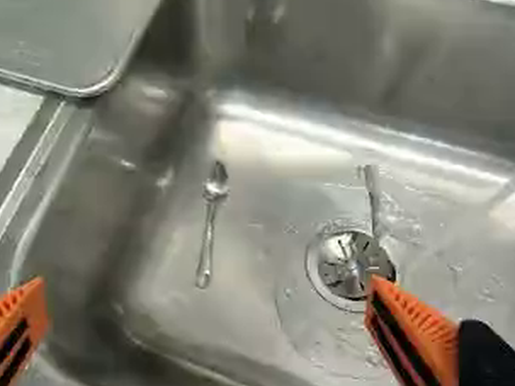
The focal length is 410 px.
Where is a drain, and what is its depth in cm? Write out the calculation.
Pixel: (344, 259)
Endpoints: (316, 291), (375, 239)
Span in pixels = √((375 − 316)² + (291 − 239)²) = 79 px
Physical span ≈ 9.7 cm
Distance from the camera = focal length × physical span / span in pixels = 410 × 9.7 / 79 = 50.3 cm
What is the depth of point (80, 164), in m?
0.327
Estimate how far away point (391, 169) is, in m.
0.515
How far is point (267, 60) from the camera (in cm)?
49.2
